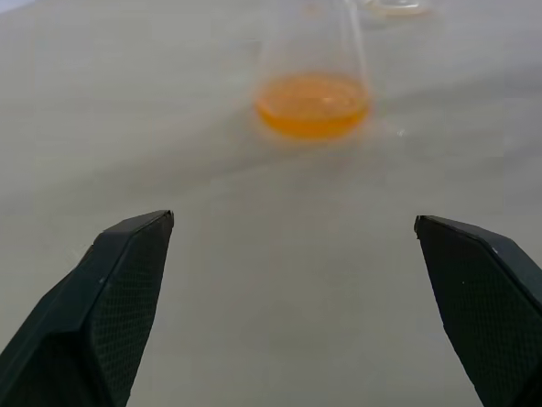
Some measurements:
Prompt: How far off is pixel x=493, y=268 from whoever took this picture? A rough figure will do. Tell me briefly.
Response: About 0.07 metres.

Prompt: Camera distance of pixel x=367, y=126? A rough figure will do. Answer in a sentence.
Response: That's 0.26 metres.

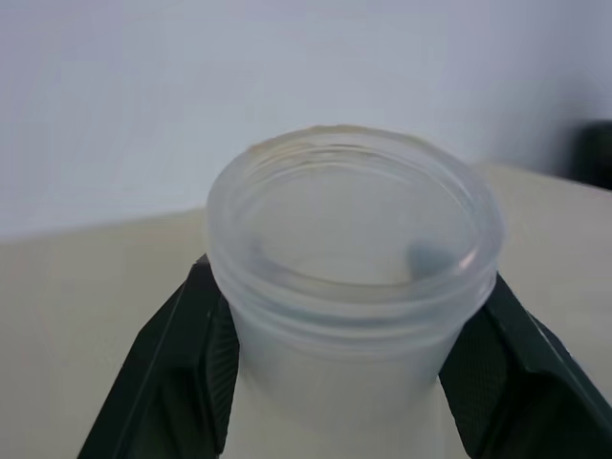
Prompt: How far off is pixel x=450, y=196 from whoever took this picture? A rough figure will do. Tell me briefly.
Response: About 0.07 metres.

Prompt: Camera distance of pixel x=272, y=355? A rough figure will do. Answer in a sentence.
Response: That's 0.07 metres.

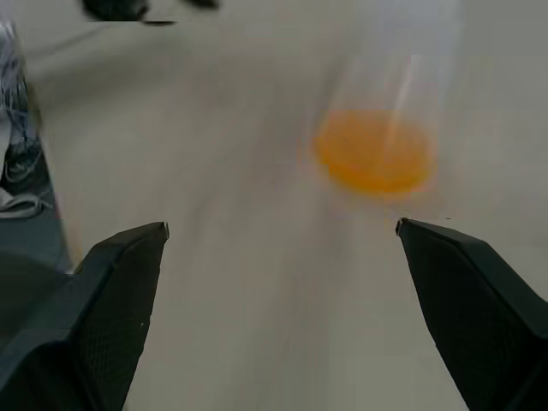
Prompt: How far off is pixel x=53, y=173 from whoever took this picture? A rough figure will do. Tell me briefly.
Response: About 0.27 metres.

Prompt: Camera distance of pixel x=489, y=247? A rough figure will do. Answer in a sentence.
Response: That's 0.07 metres.

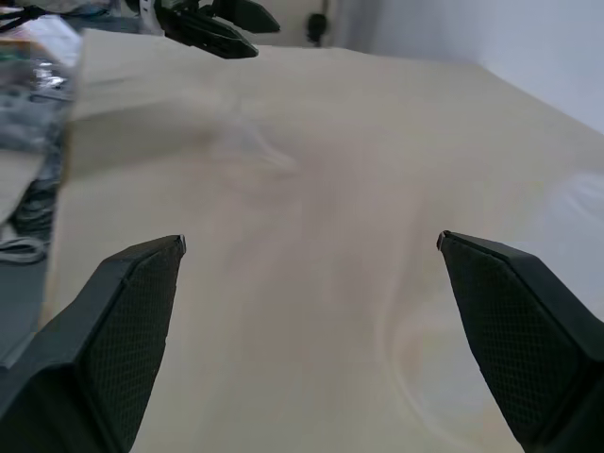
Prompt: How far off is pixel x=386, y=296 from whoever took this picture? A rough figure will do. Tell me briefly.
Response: About 0.24 metres.

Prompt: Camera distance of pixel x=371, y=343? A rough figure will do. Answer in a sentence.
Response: That's 0.21 metres.

